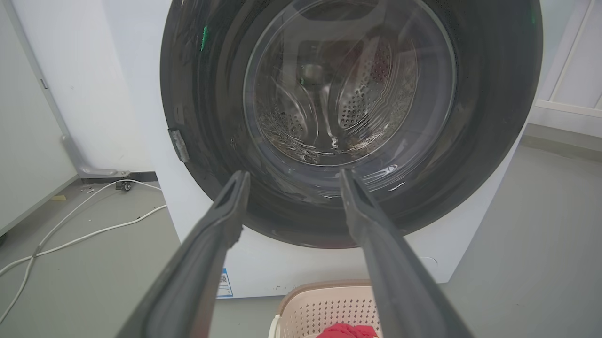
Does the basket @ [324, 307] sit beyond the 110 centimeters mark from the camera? no
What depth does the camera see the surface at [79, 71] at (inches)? 31.6 inches
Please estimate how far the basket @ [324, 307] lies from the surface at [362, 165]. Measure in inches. 12.0 inches
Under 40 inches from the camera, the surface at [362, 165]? yes
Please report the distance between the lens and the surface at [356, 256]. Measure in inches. 19.3 inches
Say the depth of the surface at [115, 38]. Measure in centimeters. 27.5 centimeters
